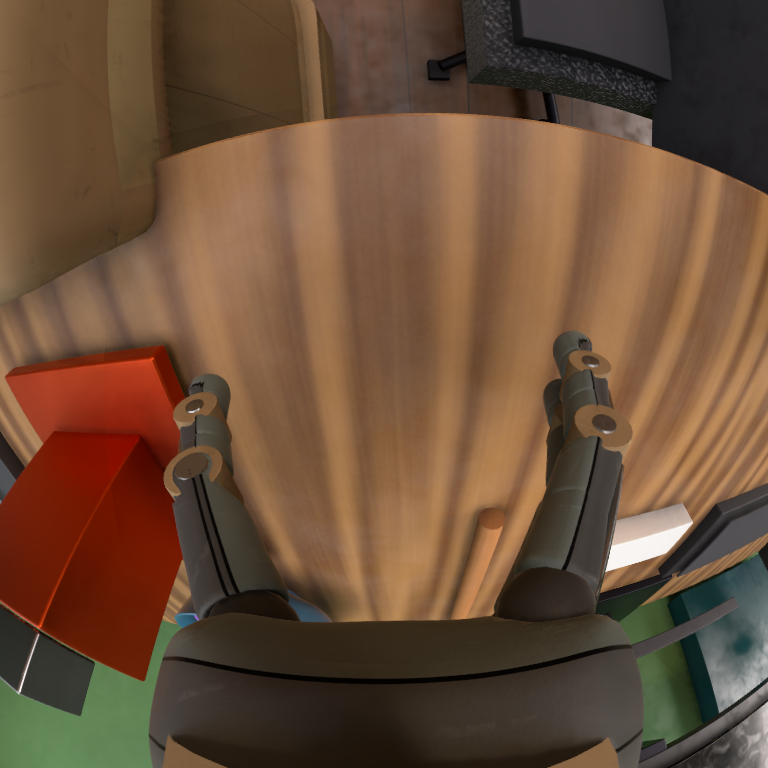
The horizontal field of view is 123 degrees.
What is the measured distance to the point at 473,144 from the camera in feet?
0.378

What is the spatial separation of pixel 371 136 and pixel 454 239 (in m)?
0.055

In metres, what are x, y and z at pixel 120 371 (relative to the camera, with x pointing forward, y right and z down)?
(0.154, -0.140, -0.007)

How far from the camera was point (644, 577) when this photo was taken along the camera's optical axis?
380 millimetres

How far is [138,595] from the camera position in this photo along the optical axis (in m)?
0.147

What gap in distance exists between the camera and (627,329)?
159 mm

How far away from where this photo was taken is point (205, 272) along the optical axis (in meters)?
0.145

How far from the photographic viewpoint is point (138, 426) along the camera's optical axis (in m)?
0.176

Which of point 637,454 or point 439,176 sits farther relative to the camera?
point 637,454

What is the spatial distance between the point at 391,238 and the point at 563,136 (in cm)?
8.8

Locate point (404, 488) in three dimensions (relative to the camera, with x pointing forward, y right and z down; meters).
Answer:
(0.229, 0.014, 0.069)

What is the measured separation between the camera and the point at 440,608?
0.368 metres

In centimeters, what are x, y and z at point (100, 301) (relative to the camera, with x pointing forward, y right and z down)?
(15.0, -15.7, -4.6)

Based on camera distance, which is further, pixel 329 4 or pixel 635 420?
pixel 329 4

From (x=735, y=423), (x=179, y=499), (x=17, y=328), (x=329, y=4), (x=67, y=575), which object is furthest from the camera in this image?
(x=329, y=4)

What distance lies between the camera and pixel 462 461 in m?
0.214

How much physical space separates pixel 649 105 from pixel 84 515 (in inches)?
24.51

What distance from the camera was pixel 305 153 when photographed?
0.387ft

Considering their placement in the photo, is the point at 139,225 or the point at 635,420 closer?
the point at 139,225

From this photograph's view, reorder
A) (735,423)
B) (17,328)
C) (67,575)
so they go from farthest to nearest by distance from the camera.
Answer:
(735,423), (17,328), (67,575)

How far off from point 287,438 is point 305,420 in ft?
0.064

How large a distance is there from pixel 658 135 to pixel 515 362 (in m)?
0.383

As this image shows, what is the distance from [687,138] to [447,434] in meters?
0.402
